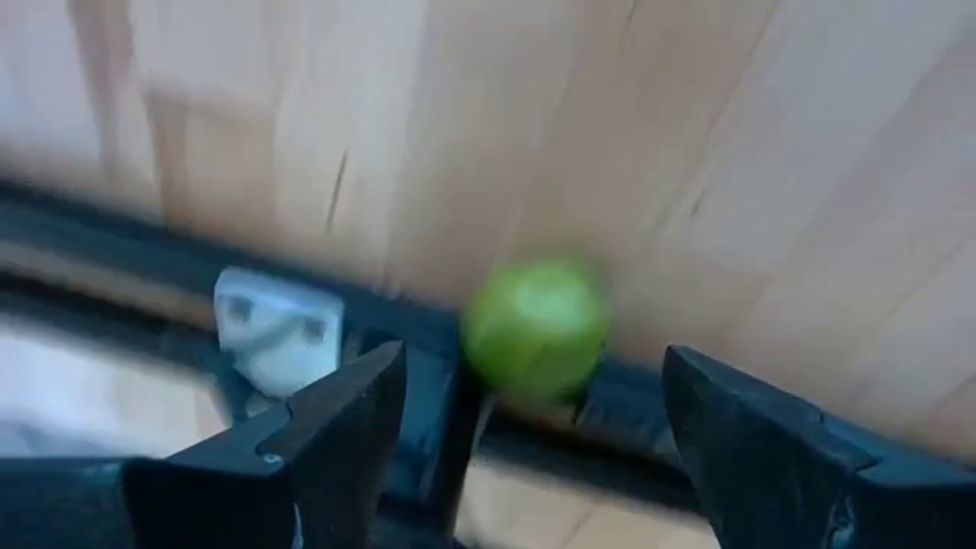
The distance separating the loose lime at pixel [534, 327] from the fingertips is 58 millimetres.
